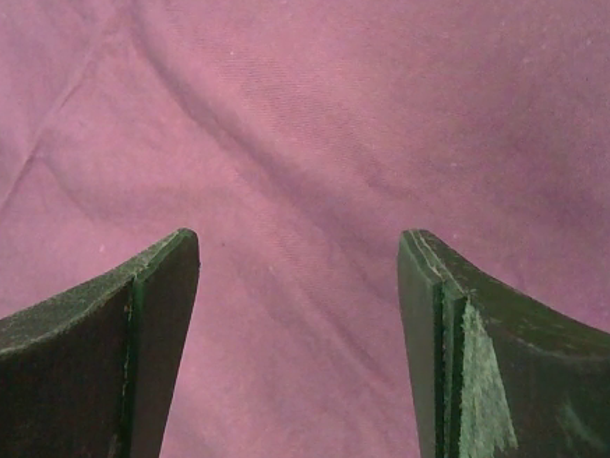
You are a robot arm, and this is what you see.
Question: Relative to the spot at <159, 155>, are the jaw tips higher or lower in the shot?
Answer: Lower.

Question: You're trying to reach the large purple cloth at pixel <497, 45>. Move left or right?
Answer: Right.

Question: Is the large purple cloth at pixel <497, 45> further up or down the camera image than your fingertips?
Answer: Up.

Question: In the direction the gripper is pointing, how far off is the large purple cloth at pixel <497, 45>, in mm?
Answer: Approximately 95 mm.

